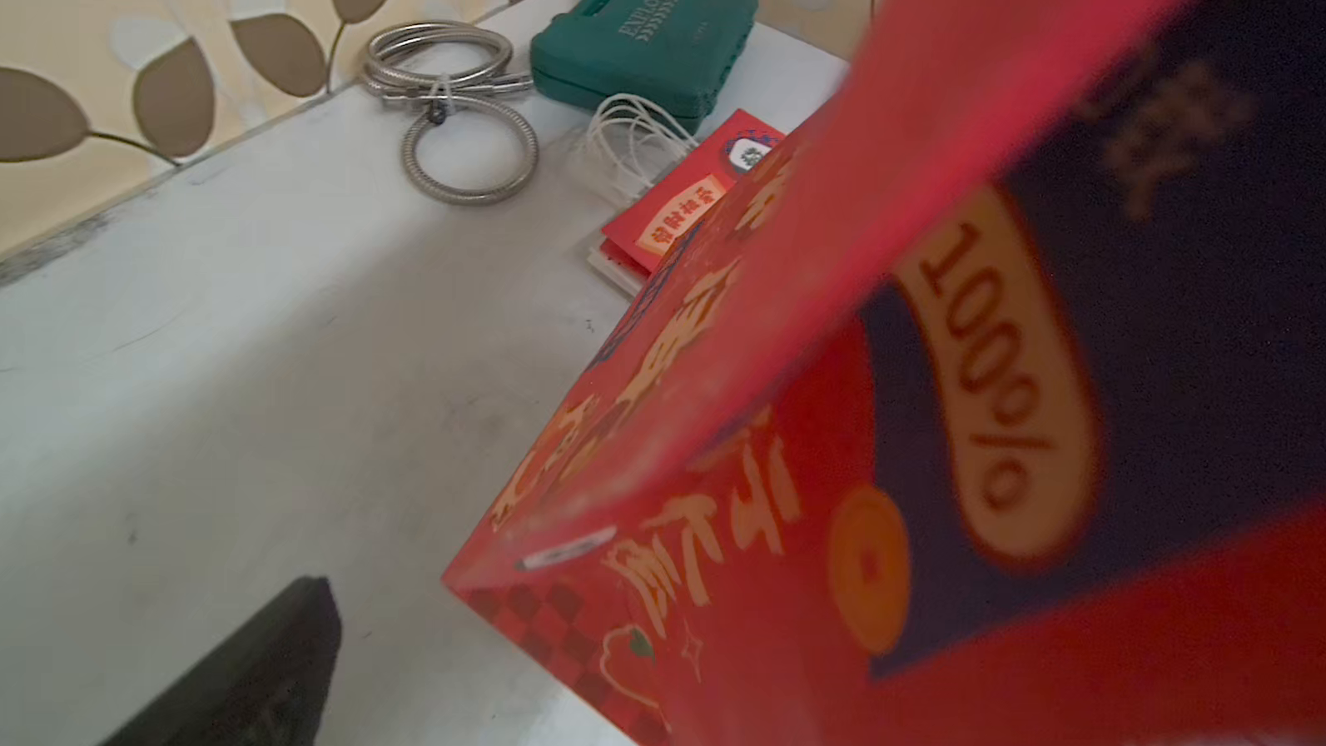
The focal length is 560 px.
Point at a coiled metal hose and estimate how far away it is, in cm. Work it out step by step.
Pixel: (448, 93)
Endpoints: (407, 132), (528, 76)
Size in pixels = sqrt((528 - 407)^2 + (132 - 76)^2) = 133 px
True size: about 13.5 cm
Distance = focal length * true size / size in pixels = 560 * 13.5 / 133 = 56.8 cm
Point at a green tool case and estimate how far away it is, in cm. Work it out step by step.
Pixel: (653, 34)
Endpoints: (554, 17), (732, 64)
Size in pixels = sqrt((732 - 554)^2 + (64 - 17)^2) = 184 px
True size: about 19.4 cm
Distance = focal length * true size / size in pixels = 560 * 19.4 / 184 = 59.0 cm
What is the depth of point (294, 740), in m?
0.083
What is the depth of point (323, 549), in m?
0.327
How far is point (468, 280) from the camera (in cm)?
44.9
